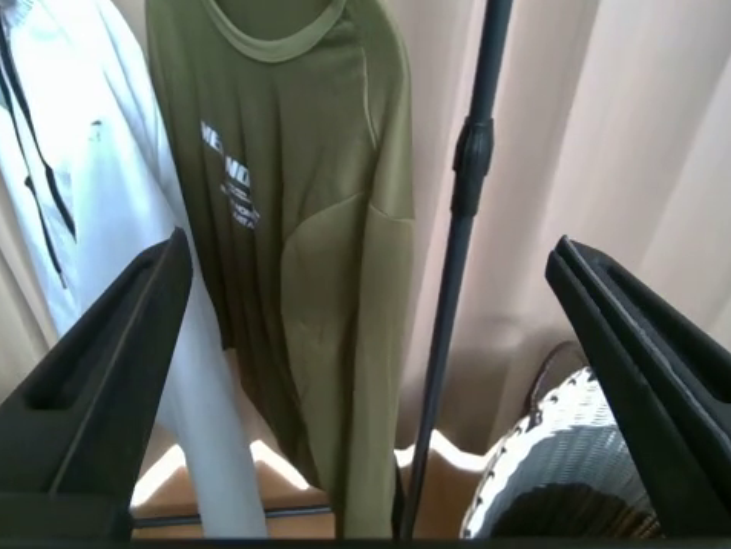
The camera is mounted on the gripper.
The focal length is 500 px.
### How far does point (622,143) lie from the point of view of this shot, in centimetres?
about 70.2 centimetres

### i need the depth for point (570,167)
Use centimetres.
about 71.3 centimetres

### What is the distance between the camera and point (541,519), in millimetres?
about 942 millimetres

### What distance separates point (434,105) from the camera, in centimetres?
about 64.4 centimetres

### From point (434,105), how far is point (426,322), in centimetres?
about 38.5 centimetres

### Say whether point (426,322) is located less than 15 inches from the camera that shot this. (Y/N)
N

